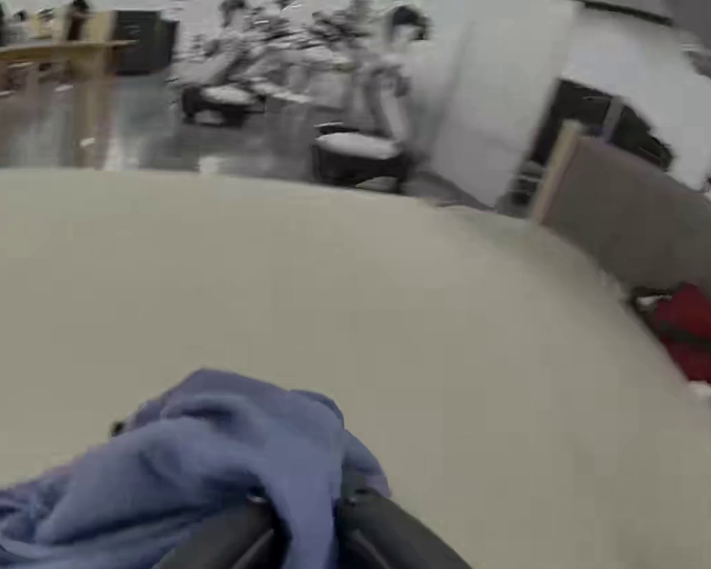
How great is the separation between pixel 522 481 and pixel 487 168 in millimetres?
2874

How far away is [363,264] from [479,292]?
0.207 meters

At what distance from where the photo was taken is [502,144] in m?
2.692

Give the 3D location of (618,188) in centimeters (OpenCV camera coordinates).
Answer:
(77.5, -28.5, 95.7)

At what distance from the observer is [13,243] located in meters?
0.402

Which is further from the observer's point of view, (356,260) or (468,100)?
(468,100)

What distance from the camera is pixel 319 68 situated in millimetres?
3270

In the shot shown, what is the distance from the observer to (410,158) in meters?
2.441

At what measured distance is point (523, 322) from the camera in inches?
23.52

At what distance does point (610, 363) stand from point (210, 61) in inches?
142.34

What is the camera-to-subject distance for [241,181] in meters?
0.800

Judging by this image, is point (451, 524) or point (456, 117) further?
point (456, 117)

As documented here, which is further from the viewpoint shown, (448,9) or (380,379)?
(448,9)

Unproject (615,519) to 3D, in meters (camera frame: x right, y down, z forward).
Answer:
(0.285, 0.242, 0.303)

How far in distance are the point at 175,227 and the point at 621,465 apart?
0.710 metres

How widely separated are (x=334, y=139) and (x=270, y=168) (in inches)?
19.86

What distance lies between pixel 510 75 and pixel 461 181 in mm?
959

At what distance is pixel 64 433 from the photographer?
0.229 meters

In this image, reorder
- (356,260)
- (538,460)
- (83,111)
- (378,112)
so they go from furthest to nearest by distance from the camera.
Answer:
(378,112) > (83,111) > (356,260) > (538,460)

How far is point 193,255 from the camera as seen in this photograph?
499mm

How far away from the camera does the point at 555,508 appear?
304mm

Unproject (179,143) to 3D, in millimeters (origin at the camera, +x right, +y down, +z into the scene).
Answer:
(-1336, -1120, 2668)

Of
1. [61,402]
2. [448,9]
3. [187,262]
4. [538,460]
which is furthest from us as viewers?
[448,9]
